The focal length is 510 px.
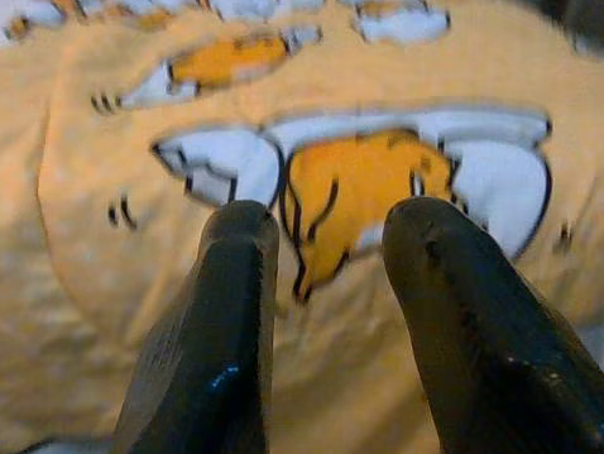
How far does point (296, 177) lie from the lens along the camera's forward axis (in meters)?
0.410

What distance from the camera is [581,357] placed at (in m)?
0.067

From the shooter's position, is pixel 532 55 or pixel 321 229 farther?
pixel 532 55

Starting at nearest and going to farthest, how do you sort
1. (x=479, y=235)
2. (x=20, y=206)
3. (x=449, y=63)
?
(x=479, y=235) → (x=20, y=206) → (x=449, y=63)

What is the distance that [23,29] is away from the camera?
22.63 inches

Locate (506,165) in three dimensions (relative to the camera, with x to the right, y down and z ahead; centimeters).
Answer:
(17.4, -5.3, 43.3)

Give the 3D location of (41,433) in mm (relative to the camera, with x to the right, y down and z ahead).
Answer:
(-201, 158, 397)

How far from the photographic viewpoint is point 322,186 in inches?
16.04

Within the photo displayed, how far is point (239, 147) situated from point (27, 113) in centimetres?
17.9

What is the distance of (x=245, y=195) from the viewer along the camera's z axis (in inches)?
15.64

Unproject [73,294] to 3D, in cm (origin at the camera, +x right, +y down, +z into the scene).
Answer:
(-16.2, 4.7, 36.2)

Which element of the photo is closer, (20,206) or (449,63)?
(20,206)

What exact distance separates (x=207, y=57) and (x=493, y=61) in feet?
1.046

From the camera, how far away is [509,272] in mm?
74

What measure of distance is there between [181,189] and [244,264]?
0.325 m

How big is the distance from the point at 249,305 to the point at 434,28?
645 mm

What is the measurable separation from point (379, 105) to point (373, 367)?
23.8 cm

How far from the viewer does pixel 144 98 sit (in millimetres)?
483

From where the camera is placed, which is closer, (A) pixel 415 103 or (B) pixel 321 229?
(B) pixel 321 229

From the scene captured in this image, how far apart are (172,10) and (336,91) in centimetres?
37.4

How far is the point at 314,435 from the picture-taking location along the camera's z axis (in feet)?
1.424

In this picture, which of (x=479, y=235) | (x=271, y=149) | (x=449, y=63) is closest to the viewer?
(x=479, y=235)

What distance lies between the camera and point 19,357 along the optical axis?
36.9 cm
